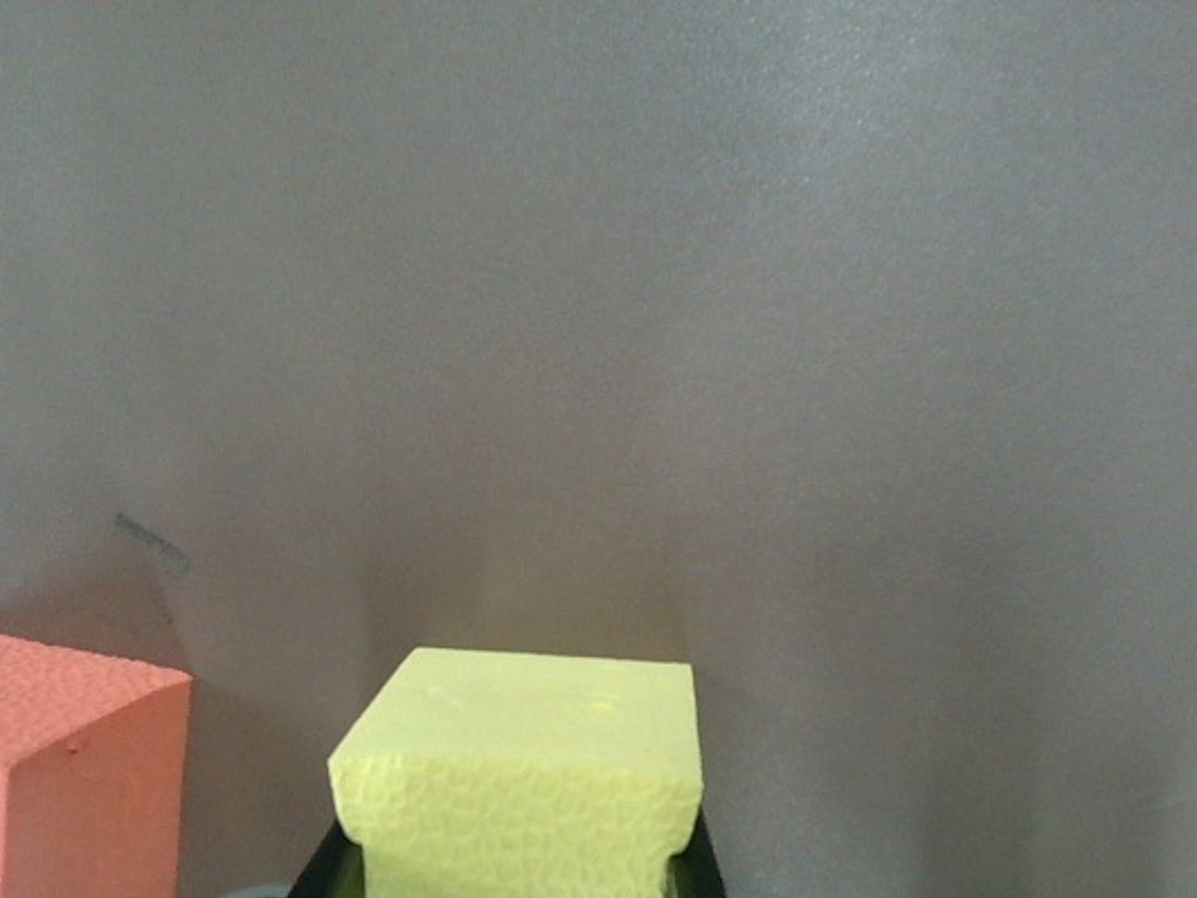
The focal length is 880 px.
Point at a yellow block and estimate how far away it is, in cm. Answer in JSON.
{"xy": [516, 793], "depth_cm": 13.4}
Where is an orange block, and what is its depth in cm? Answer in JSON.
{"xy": [16, 766], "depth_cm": 14.5}
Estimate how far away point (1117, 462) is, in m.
0.18
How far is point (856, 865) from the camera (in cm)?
19.3
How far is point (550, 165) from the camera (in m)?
0.18
